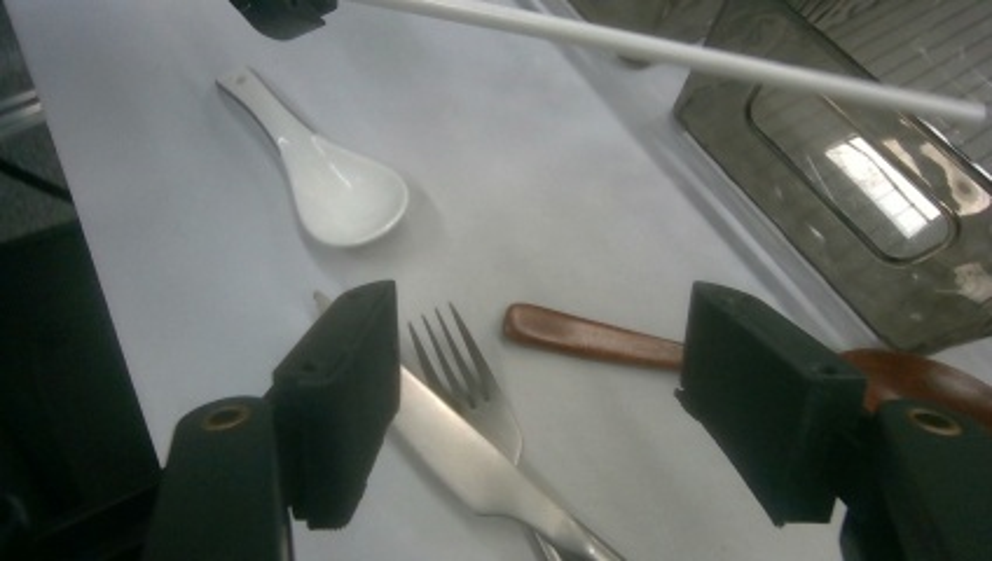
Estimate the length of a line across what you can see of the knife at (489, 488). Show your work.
Actual size: about 1.9 cm
Endpoints: (472, 509), (510, 465)
Size in the image = sqrt((510 - 472)^2 + (509 - 465)^2) = 58 px
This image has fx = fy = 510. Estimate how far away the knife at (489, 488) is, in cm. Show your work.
Depth = focal length * actual size / size in the image = 510 * 1.9 / 58 = 16.7 cm
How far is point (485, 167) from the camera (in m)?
0.233
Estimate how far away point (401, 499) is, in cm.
17.7
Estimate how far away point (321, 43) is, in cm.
26.1
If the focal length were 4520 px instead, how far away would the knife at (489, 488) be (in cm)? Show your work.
Depth = focal length * actual size / size in the image = 4520 * 1.9 / 58 = 148.1 cm
